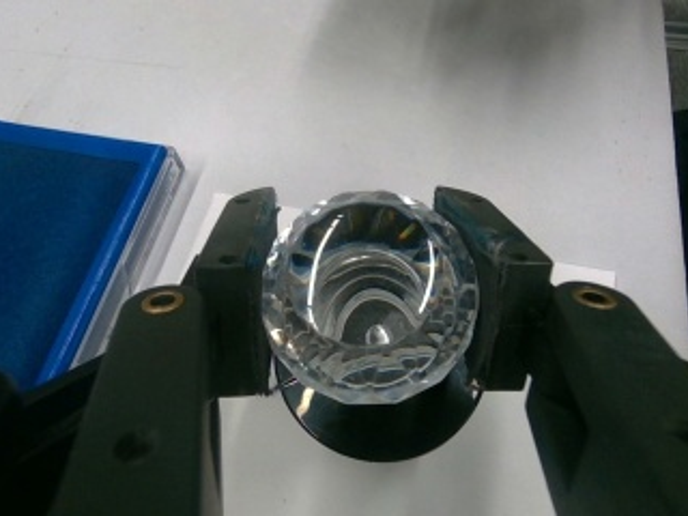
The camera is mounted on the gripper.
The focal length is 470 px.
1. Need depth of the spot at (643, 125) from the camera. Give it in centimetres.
Close to 18.7 cm.
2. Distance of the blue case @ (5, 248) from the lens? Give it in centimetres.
Depth: 16.1 cm.
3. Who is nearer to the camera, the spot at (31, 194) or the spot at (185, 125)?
The spot at (31, 194) is closer to the camera.
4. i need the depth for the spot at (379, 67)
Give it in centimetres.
About 20.6 cm.
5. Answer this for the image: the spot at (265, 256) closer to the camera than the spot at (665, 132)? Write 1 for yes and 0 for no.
1
